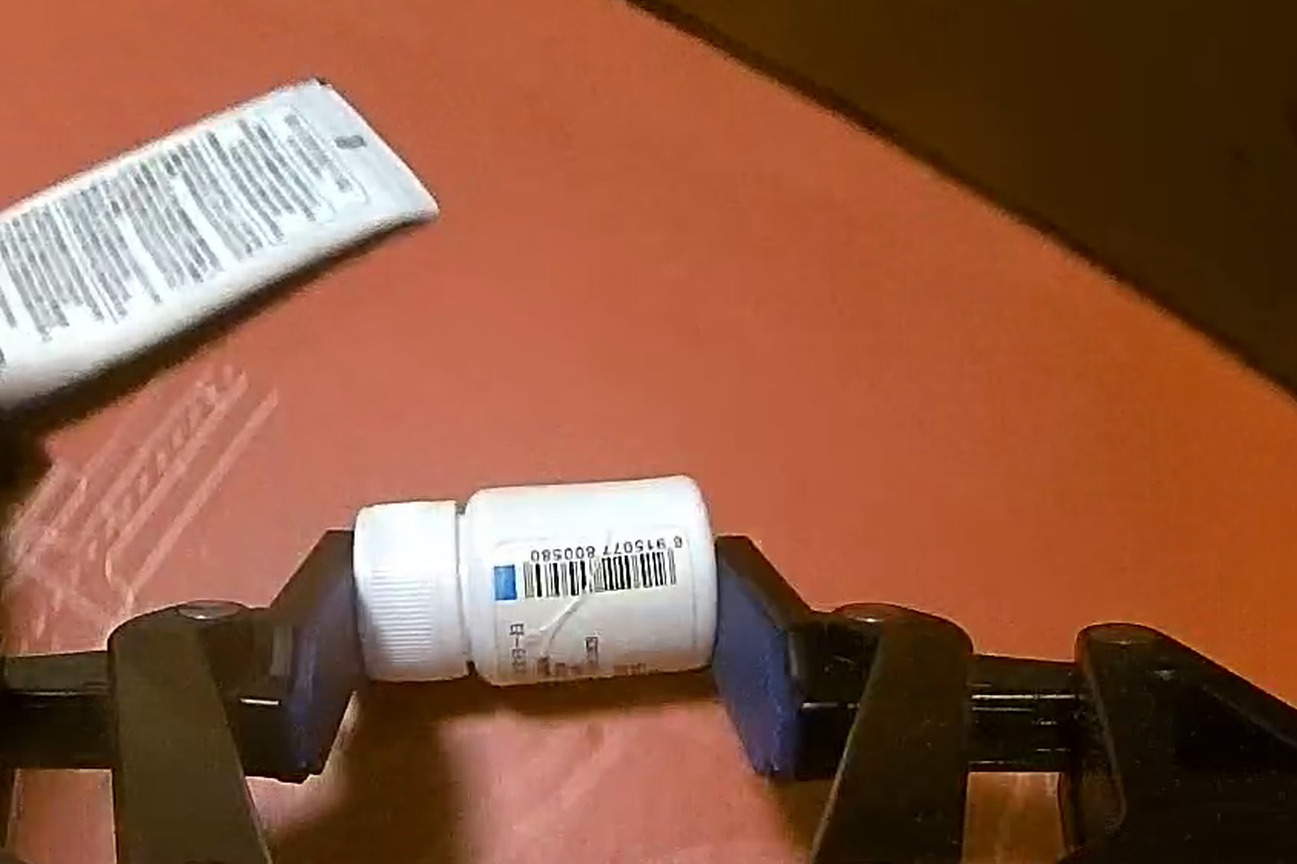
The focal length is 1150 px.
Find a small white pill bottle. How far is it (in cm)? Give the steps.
Position in the image: (596, 580)
Opposite edges: (527, 487), (544, 679)
Span in pixels = √((544 − 527)² + (679 − 487)²) = 193 px
True span ≈ 2.3 cm
Depth = focal length × true span / span in pixels = 1150 × 2.3 / 193 = 13.7 cm
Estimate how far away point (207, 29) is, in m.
0.25
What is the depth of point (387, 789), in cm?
15.3
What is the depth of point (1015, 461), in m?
0.18
